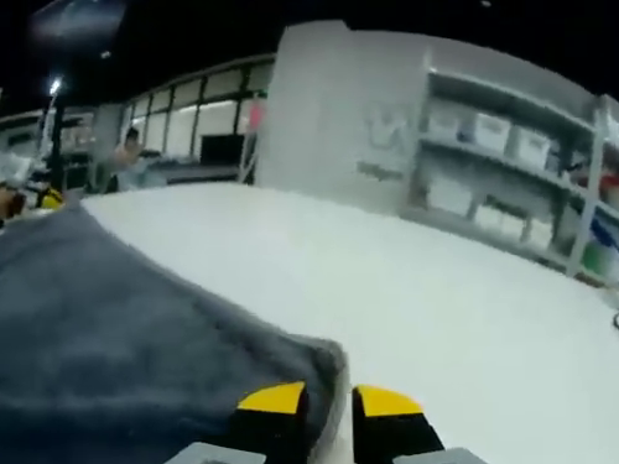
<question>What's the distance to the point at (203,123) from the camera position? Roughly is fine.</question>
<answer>405 cm.</answer>
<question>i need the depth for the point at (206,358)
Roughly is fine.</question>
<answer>15 cm.</answer>
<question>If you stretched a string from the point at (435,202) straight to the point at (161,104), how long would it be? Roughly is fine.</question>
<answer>550 cm.</answer>
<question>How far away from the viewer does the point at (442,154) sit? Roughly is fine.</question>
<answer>216 cm.</answer>
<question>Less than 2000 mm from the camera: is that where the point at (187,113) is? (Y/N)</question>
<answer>N.</answer>
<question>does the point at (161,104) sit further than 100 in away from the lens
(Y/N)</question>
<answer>Y.</answer>
